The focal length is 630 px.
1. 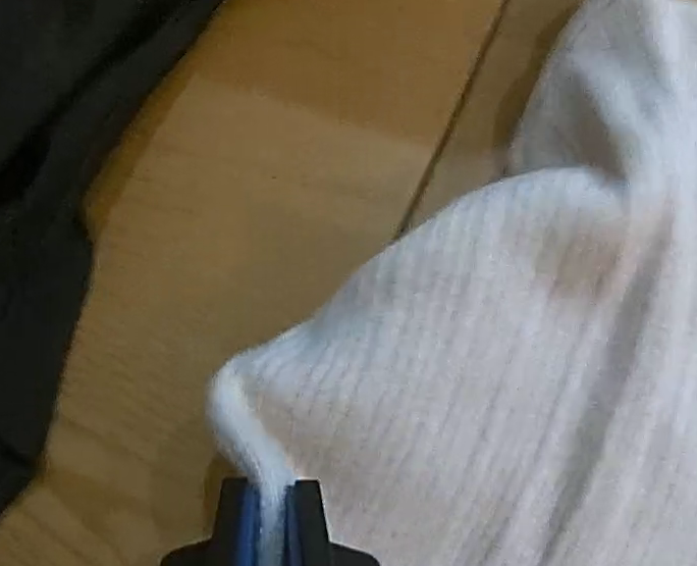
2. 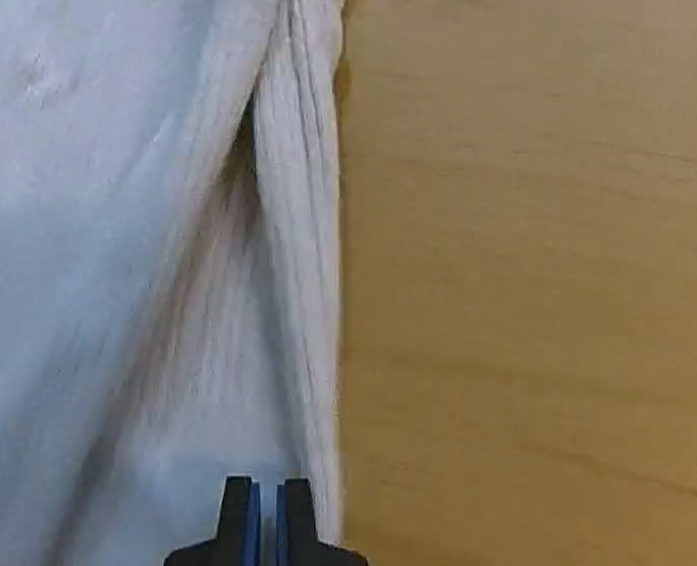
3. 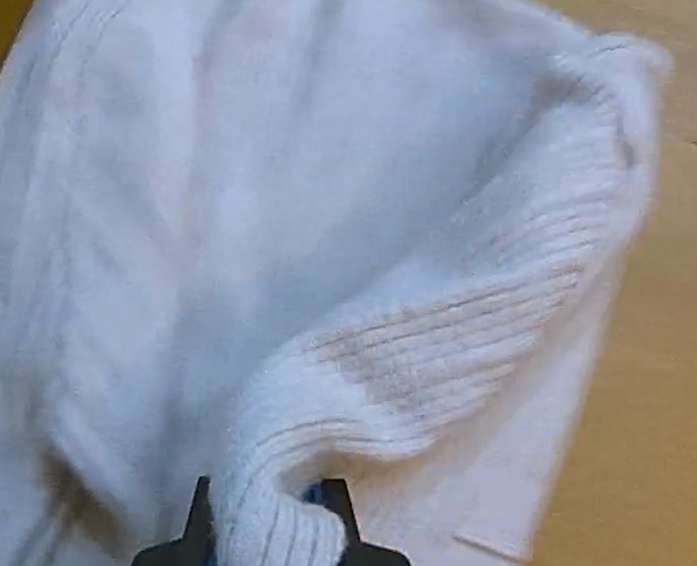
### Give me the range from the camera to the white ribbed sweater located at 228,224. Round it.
approx. 18 centimetres

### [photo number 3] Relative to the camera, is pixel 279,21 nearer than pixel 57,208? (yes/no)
no

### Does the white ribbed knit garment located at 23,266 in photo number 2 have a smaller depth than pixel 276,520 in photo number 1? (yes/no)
no

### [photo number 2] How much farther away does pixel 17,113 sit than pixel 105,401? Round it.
approx. 2 centimetres

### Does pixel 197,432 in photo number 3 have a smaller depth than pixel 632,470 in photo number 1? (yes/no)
no

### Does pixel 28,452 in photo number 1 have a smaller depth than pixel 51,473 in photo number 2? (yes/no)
no

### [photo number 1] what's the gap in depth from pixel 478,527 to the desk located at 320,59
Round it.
approx. 9 centimetres

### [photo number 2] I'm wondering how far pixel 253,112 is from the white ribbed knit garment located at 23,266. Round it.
approx. 7 centimetres

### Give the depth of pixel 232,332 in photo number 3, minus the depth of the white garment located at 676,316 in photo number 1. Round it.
3 centimetres

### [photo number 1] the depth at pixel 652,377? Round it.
approx. 13 centimetres

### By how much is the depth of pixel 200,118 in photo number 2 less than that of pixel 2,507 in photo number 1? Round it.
2 centimetres

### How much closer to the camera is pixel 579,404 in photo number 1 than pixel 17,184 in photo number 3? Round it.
5 centimetres

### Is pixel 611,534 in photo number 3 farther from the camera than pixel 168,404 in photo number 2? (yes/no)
yes

